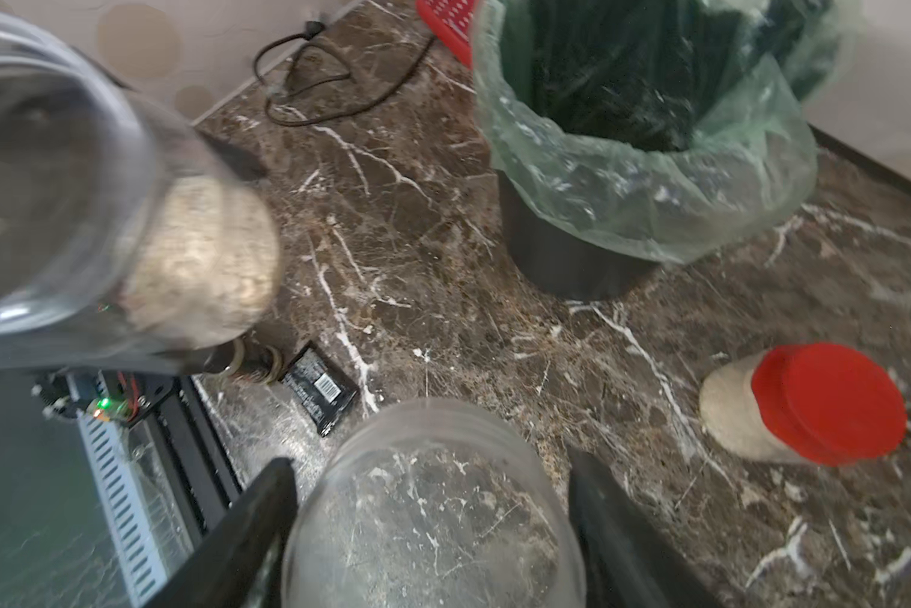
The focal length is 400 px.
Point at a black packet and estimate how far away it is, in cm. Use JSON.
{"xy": [324, 389], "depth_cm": 42.5}
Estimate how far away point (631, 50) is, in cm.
35.8
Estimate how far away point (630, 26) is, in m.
0.34
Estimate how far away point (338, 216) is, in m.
0.52
